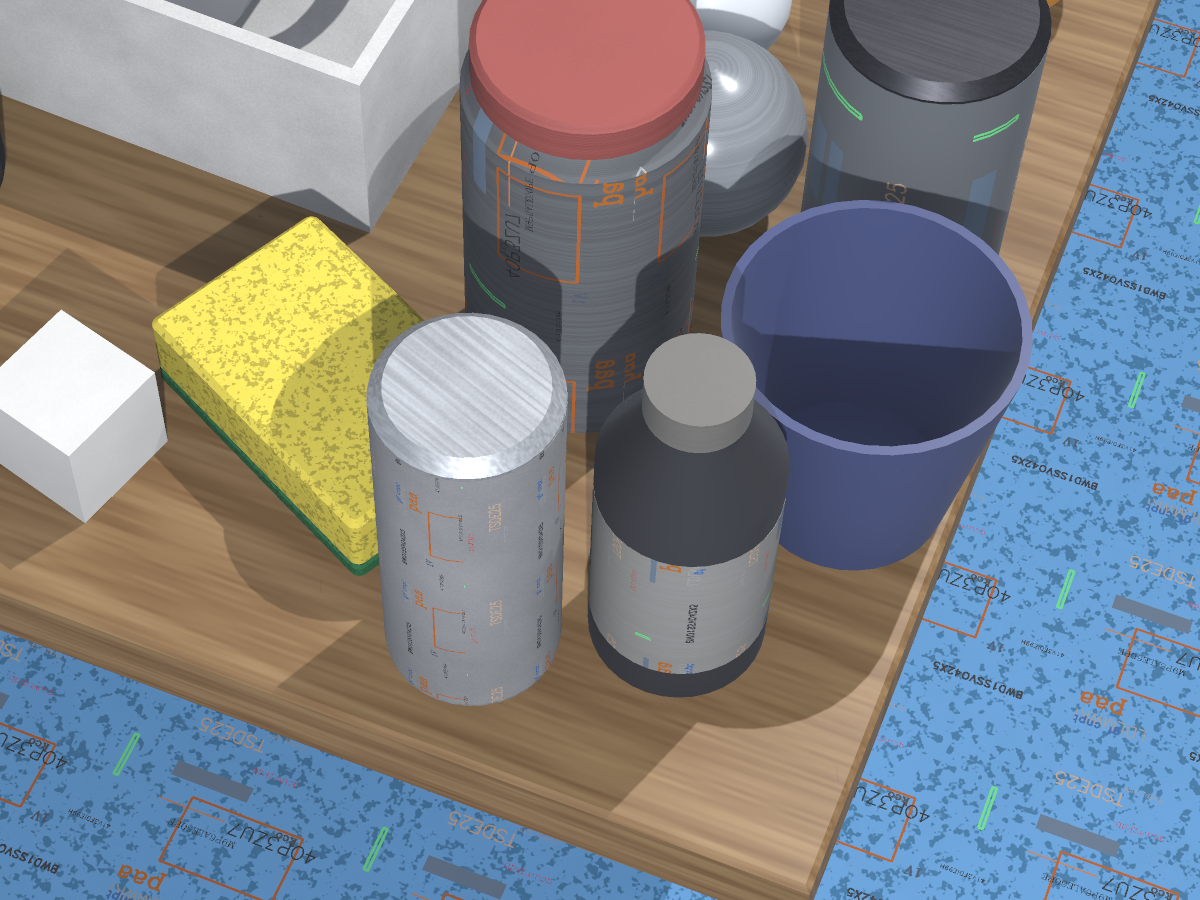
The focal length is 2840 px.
Which lies at the greater depth: the can at <469, 504> or the cup at <876, 369>?
=> cup
How far back from the lens is the sponge at <292, 375>, in meters? Leave out the unit.
=> 0.871
the depth at the spot at pixel <415, 337>, in meters? Leave out the unit.
=> 0.754
What's the camera's distance to the spot at pixel <848, 5>, in meters? Leave out the unit.
=> 0.837
The cup at <876, 369> and the sponge at <292, 375>: distance, in meters? Leave out the unit.
=> 0.182
Is the spot at pixel <731, 576> or the spot at pixel <1145, 433> the nearer one?
=> spot at pixel <731, 576>
Checking: how far is the spot at pixel <373, 433> from my camera right now, in meters? Leave out the unit.
=> 0.747
